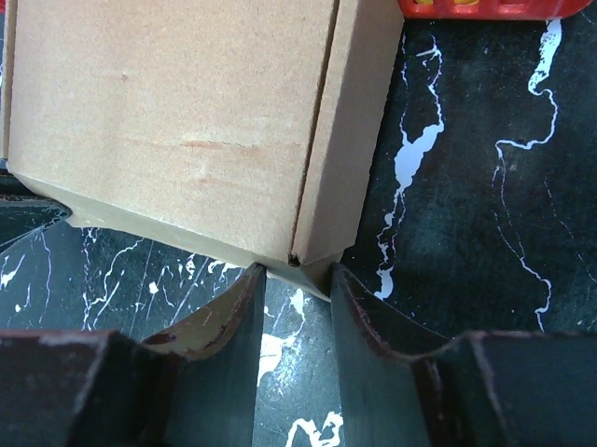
From the viewpoint of this photo, point (202, 190) is 12.8 centimeters away.
In this image, the depth of point (27, 135) is roughly 17.4 centimeters.
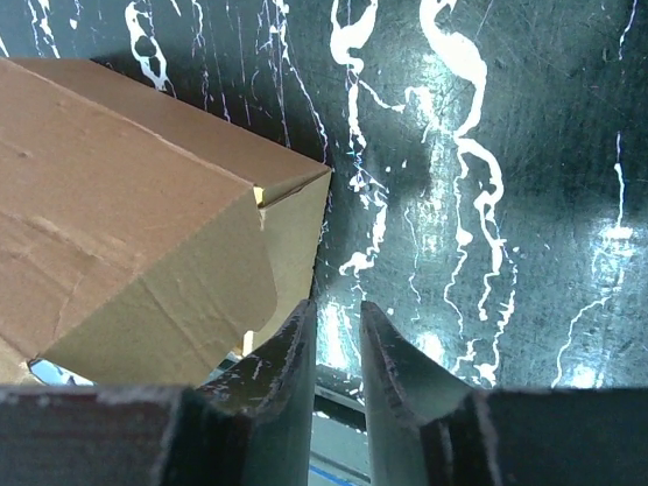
From the viewpoint of this photo, point (471, 374) is 21.7 centimeters away.
In this image, the depth of point (208, 117) is roughly 23.5 centimeters.
